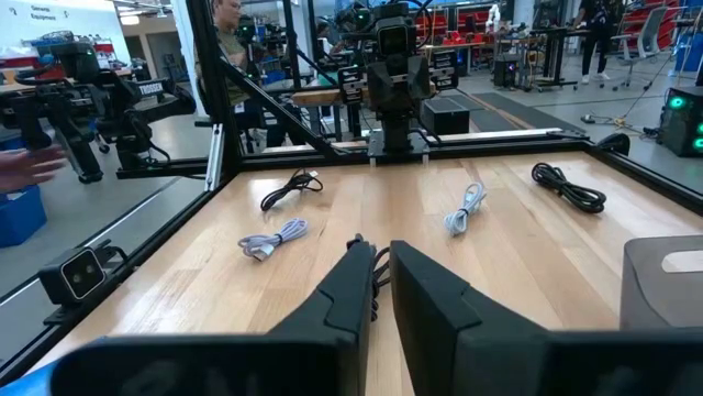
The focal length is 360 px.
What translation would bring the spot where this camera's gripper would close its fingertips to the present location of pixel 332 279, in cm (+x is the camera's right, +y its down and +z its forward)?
(-1.4, 0.0, -3.3)

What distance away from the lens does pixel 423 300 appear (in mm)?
76

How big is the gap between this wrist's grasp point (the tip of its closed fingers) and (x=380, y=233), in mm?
369

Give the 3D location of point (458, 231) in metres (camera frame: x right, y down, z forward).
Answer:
(0.139, 0.046, 0.451)

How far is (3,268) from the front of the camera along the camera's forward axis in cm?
216.7

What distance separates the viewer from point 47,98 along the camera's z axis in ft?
1.937

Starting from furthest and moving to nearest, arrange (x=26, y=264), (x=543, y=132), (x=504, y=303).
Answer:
(x=26, y=264) > (x=543, y=132) > (x=504, y=303)

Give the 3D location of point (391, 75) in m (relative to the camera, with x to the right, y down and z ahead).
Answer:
(0.068, -0.195, 0.574)

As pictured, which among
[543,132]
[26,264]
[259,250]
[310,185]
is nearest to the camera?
[259,250]

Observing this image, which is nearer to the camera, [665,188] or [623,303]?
[623,303]

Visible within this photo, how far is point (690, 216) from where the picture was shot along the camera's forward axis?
44.3 centimetres

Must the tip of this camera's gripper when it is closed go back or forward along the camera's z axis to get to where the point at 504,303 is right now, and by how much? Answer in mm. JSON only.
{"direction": "forward", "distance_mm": 223}

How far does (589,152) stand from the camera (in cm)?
69.1

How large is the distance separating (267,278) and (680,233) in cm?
48.6

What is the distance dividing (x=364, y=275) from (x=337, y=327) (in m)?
0.023

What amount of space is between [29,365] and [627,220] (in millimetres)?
670

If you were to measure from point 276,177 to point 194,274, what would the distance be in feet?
1.100

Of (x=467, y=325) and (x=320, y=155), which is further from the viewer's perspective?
(x=320, y=155)

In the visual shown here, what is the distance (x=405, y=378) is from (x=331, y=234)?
244 millimetres

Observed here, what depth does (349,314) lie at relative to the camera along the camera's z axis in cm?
6.2

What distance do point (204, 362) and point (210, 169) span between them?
2.410 ft

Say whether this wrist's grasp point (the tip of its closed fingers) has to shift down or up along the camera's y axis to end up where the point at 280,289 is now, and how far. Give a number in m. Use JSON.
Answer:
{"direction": "down", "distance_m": 0.083}

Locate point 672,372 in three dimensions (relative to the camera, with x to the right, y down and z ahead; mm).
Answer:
(30, 17, 33)

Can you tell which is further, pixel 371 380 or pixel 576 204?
pixel 576 204

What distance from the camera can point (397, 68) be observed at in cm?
57.2

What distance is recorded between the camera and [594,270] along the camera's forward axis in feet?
1.201

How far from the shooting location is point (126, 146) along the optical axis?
0.786 meters
